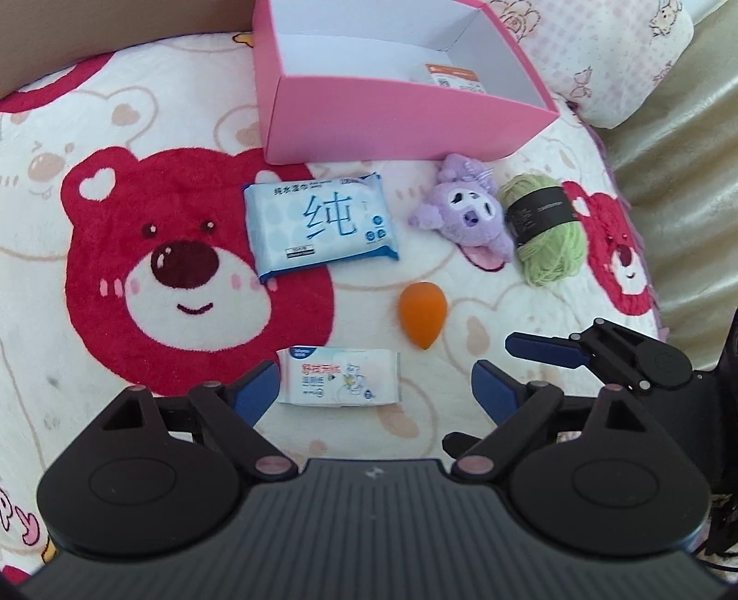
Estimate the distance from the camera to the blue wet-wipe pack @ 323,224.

272mm

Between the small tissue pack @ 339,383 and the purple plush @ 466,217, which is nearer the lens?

the small tissue pack

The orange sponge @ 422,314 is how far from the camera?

270mm

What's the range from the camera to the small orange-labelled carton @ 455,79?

356mm

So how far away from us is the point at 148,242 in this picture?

229mm

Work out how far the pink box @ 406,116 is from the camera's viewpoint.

258mm

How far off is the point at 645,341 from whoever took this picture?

173mm

